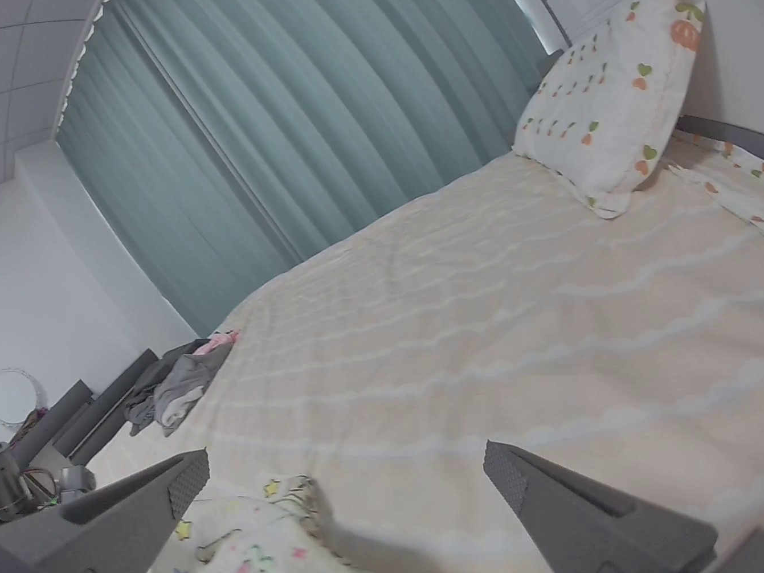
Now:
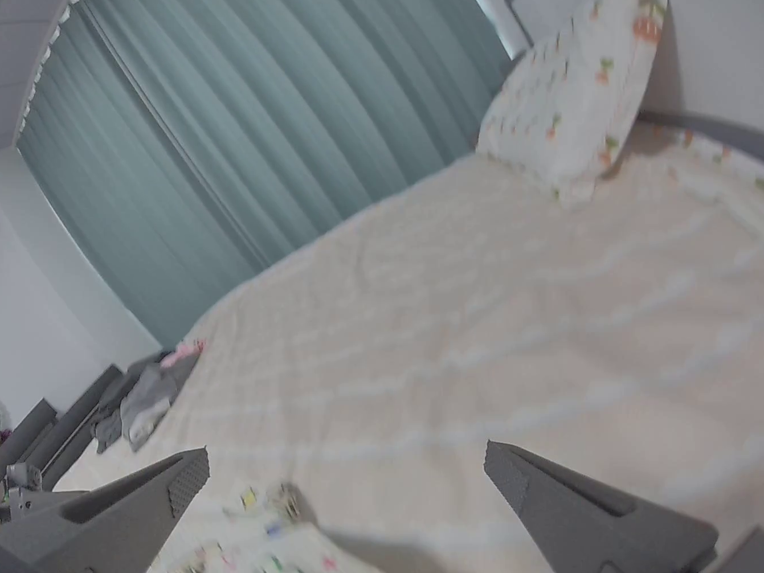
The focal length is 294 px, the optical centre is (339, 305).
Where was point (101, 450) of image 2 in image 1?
[134, 433]
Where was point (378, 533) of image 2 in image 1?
[388, 533]
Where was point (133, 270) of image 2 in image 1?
[169, 260]
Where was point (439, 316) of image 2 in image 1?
[465, 325]
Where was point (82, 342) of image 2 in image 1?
[119, 328]
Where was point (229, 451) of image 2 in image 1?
[255, 443]
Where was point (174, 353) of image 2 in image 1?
[208, 343]
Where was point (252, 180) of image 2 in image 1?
[287, 176]
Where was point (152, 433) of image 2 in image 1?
[184, 419]
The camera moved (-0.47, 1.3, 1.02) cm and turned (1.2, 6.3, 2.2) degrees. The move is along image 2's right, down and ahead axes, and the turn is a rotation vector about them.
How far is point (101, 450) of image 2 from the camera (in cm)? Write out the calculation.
Match in image 1: (134, 433)
Lens distortion: too large to triangulate
Depth ≈ 73.0 cm
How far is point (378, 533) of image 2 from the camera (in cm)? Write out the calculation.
Match in image 1: (388, 533)
Lens distortion: too large to triangulate
Depth ≈ 18.1 cm
